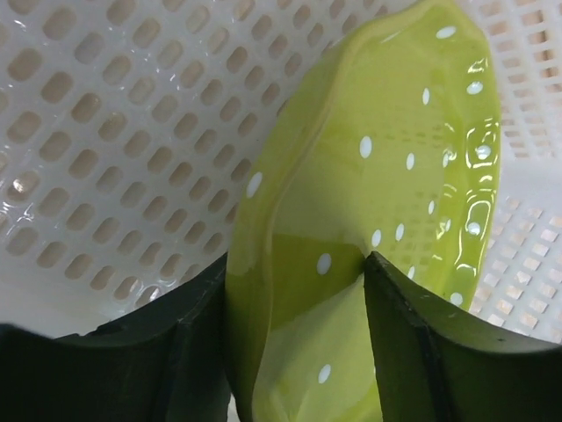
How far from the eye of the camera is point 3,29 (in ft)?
0.36

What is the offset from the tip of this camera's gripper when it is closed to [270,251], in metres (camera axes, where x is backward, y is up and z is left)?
(0.052, 0.009, 0.011)

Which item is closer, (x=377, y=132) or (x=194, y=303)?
(x=194, y=303)

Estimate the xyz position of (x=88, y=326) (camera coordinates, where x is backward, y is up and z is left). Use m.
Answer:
(-0.147, -0.044, 0.073)

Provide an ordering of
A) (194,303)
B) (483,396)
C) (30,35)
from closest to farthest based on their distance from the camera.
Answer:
1. (483,396)
2. (194,303)
3. (30,35)

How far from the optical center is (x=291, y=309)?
0.12 m

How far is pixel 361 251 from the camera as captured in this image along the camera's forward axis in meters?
0.14

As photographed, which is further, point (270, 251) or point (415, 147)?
point (415, 147)

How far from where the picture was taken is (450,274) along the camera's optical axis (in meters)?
0.19

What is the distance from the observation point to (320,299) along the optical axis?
12.7 cm

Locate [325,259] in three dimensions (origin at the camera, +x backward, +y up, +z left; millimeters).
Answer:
(-124, -16, -15)

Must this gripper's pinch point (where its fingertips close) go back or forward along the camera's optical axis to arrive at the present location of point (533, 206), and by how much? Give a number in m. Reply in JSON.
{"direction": "forward", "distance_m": 0.070}

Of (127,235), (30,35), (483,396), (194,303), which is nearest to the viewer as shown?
(483,396)

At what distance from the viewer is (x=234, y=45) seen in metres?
0.14

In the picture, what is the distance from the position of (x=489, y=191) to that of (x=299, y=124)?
0.14 meters

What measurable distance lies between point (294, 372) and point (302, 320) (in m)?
0.02

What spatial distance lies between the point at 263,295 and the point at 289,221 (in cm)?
2.3

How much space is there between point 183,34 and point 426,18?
8.5 centimetres

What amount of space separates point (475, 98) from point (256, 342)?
0.472ft

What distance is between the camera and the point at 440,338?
66mm

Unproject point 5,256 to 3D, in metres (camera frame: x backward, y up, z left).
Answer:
(-0.126, -0.015, 0.088)

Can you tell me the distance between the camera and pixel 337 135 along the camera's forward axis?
4.64 inches

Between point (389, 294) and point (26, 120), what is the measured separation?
11.8cm

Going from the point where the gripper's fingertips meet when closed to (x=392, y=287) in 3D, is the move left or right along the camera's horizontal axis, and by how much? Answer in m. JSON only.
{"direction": "right", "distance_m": 0.022}

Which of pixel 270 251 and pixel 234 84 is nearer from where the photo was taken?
pixel 270 251

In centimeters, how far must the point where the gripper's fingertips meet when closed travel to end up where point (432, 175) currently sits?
7.4

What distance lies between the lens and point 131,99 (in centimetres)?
13.0
